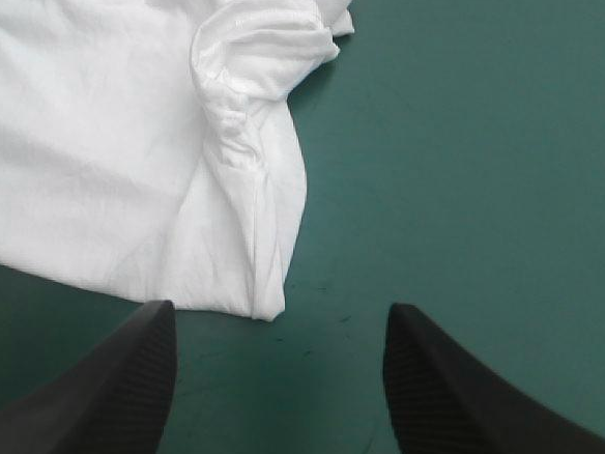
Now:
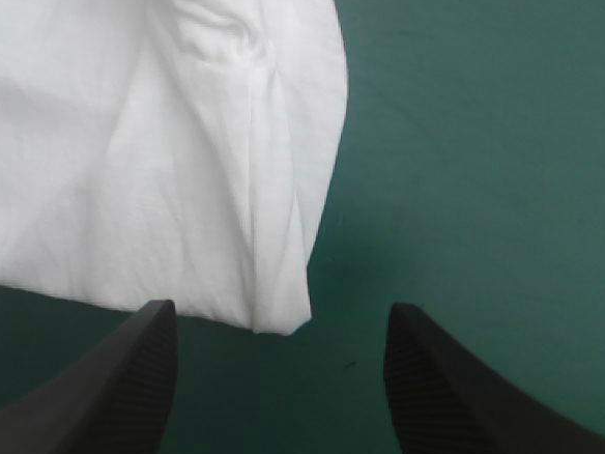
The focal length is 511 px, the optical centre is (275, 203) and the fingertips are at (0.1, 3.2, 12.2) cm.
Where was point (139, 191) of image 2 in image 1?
[190, 238]
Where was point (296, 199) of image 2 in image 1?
[278, 244]
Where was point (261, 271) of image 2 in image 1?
[258, 277]
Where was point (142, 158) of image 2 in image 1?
[194, 220]
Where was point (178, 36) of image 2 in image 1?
[220, 155]
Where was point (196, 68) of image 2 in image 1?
[228, 171]
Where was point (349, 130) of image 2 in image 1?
[308, 212]
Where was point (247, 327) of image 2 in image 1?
[248, 315]
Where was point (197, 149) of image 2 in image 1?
[225, 214]
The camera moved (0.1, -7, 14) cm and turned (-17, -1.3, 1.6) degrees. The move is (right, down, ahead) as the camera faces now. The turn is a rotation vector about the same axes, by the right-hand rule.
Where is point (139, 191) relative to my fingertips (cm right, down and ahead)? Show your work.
Match in image 1: (190, 238)
Lens distortion: small
Without the rotation = (190, 238) rotated by (17, 1.3, -1.6) degrees = (199, 87)
Parallax in y = 87 − 191 = -104 px
Pixels from centre = 87 − 203 = -116 px
Depth = (focal length × move down − pixels from centre × move ahead) ÷ parallax = (511 × (-7) − (-116) × 14) ÷ (-104) = (-3577 − (-1624)) ÷ (-104) = -1953 ÷ (-104) = 18.8 cm
Right of the camera = (x − centre x) × depth ÷ focal length = (139 − 275) × 18.8 ÷ 511 = -5.0 cm
Down from the camera = (y − centre y) × depth ÷ focal length = (191 − 203) × 18.8 ÷ 511 = -0.4 cm
Offset = (right, down, depth) − fingertips = (-5.0, -0.4, 18.8) − (0.1, 3.2, 12.2) = (-5.1, -3.6, 6.6) cm
Is that point where the fingertips would close? no
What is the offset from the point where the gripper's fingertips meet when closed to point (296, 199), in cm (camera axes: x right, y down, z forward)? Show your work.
Match in image 1: (278, 244)
Lens distortion: small
Without the rotation = (278, 244) rotated by (17, 1.3, -1.6) degrees = (289, 90)
Parallax in y = 90 − 199 = -109 px
Pixels from centre = 90 − 203 = -113 px
Depth = (focal length × move down − pixels from centre × move ahead) ÷ parallax = (511 × (-7) − (-113) × 14) ÷ (-109) = (-3577 − (-1582)) ÷ (-109) = -1995 ÷ (-109) = 18.3 cm
Right of the camera = (x − centre x) × depth ÷ focal length = (296 − 275) × 18.3 ÷ 511 = 0.8 cm
Down from the camera = (y − centre y) × depth ÷ focal length = (199 − 203) × 18.3 ÷ 511 = -0.1 cm
Offset = (right, down, depth) − fingertips = (0.8, -0.1, 18.3) − (0.1, 3.2, 12.2) = (0.7, -3.3, 6.1) cm
Is that point where the fingertips would close? no
